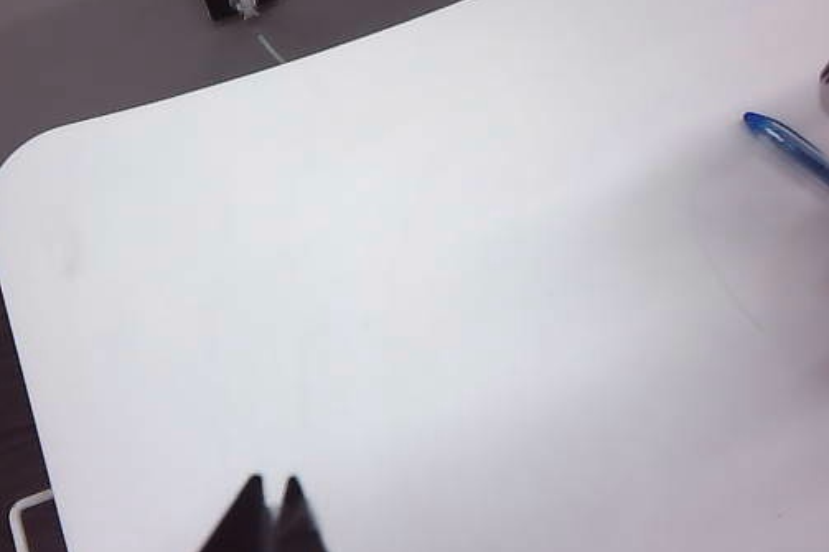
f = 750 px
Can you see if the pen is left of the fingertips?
No.
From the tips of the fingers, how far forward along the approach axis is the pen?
About 306 millimeters.
